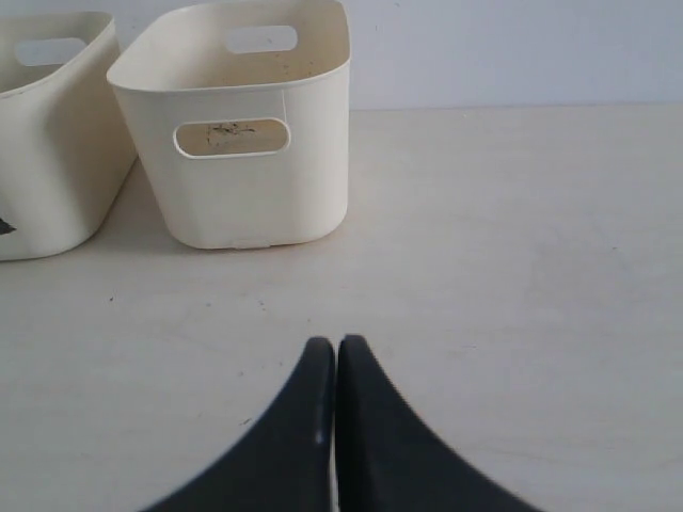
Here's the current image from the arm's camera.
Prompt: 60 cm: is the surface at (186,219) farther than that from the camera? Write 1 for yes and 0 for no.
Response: 0

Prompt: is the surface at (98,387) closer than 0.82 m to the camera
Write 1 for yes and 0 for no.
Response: 1

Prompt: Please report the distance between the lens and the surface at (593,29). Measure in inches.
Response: 22.8

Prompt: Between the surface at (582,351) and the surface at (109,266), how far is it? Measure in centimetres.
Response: 35.6

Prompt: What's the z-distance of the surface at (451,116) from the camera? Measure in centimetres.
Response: 62.8

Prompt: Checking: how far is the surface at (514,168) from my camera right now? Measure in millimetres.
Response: 521

